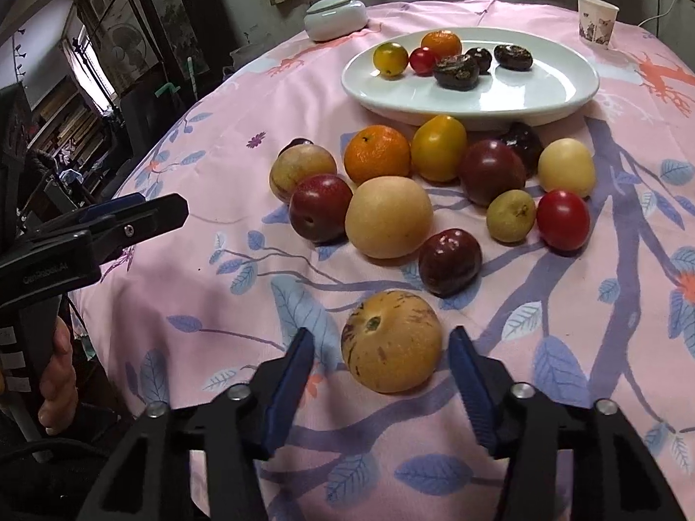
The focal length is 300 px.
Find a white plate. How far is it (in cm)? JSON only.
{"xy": [533, 90], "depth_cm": 22.8}
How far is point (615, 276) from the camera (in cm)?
12.5
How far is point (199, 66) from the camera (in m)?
1.218
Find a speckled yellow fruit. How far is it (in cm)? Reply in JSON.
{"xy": [392, 341], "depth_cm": 10.5}
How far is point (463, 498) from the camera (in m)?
0.076
